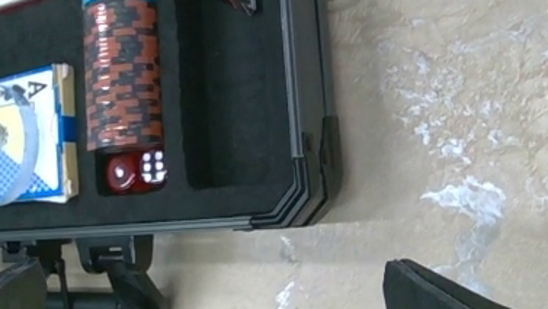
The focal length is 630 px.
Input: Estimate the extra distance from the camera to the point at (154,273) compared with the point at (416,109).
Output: 58 millimetres
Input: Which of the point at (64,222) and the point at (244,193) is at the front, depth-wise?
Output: the point at (244,193)
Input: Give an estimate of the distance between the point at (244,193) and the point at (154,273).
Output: 108 millimetres
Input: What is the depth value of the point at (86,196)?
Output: 300 millimetres
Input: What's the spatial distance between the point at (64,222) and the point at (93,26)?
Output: 97 millimetres
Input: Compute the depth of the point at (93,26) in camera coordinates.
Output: 282 millimetres
